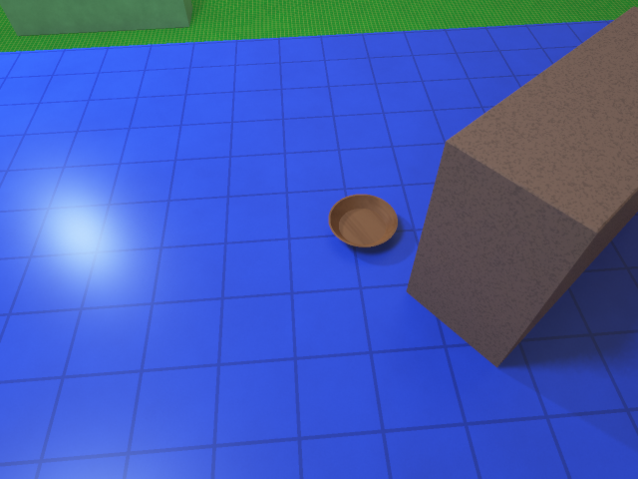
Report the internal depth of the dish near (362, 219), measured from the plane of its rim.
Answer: approx. 8 mm
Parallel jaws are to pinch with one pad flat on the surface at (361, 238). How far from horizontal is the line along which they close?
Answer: approx. 90°
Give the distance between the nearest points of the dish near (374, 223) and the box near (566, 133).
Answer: approx. 35 mm
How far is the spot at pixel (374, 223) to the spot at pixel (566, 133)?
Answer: approx. 164 mm
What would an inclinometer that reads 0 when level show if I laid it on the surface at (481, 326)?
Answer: approx. 90°
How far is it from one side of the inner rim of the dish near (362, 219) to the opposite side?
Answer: approx. 50 mm
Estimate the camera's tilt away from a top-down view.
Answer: approx. 38°
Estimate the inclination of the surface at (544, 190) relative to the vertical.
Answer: approx. 90°
